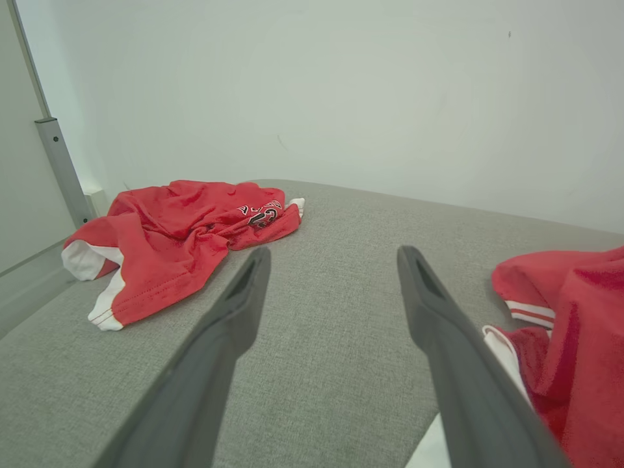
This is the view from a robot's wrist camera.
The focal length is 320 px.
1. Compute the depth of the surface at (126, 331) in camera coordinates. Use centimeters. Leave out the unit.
25.2
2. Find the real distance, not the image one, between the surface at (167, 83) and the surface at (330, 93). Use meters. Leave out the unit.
0.374
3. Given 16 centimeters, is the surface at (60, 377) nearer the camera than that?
no
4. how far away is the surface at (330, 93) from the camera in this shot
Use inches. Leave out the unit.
24.3
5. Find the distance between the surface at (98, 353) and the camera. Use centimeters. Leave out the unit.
23.7
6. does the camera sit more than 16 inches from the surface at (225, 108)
yes
